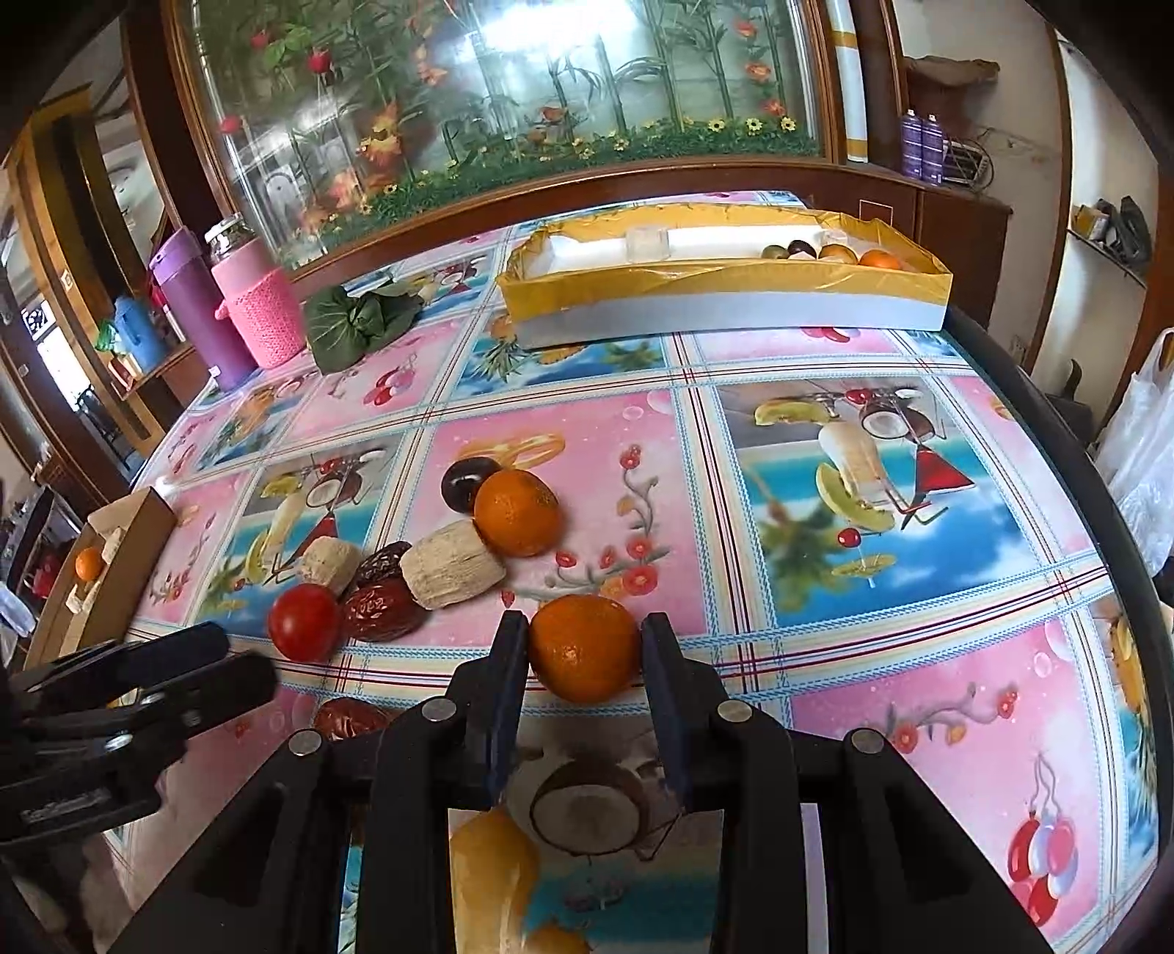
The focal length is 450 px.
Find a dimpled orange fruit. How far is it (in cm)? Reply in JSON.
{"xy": [585, 641], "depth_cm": 11.0}
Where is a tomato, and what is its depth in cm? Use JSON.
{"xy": [303, 621], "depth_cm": 14.3}
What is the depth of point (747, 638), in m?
0.13
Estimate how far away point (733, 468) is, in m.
0.18
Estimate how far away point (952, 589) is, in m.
0.12
